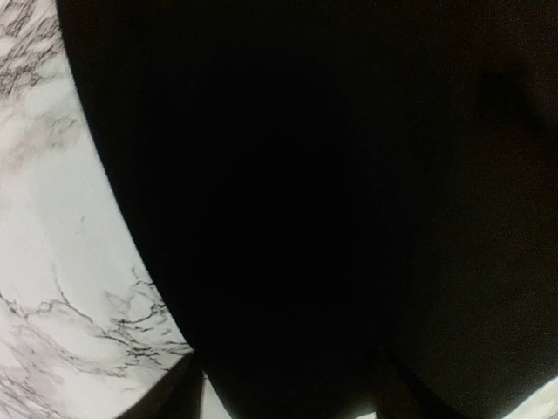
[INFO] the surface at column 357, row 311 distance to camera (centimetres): 8.7
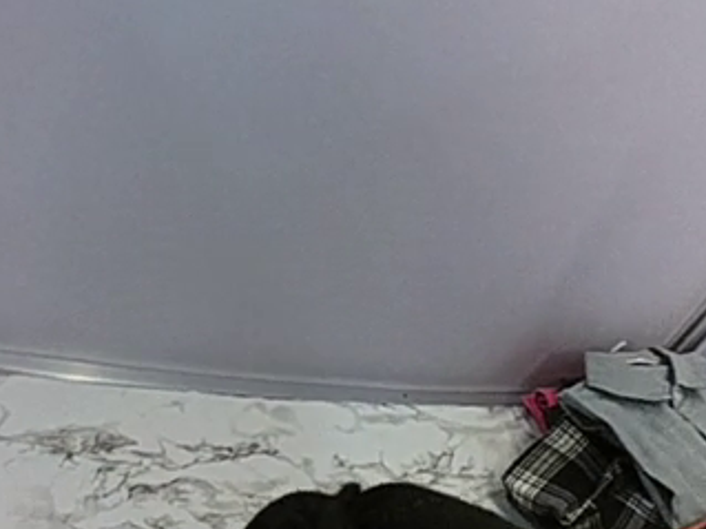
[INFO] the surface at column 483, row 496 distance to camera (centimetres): 79.0
